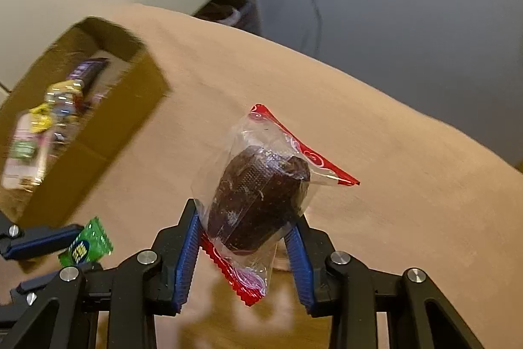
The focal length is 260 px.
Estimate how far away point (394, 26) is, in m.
0.491
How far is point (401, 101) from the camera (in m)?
0.654
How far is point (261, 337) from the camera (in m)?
0.146
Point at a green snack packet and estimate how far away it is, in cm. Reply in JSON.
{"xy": [92, 244], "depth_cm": 12.1}
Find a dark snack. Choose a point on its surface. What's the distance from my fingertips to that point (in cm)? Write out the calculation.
Where the fingertips would meet: at (241, 214), depth ≈ 12.9 cm
Dark snack: at (260, 192), depth ≈ 8.3 cm
Forward = object depth - fingertip depth = 8.3 - 12.9 = -4.6 cm
Right of the fingertips ≈ 0.6 cm
Down from the fingertips ≈ -2.0 cm
Straight-line distance = √(forward² + right² + down²) = √((-4.6)² + 0.6² + (-2.0)²) = 5.1 cm
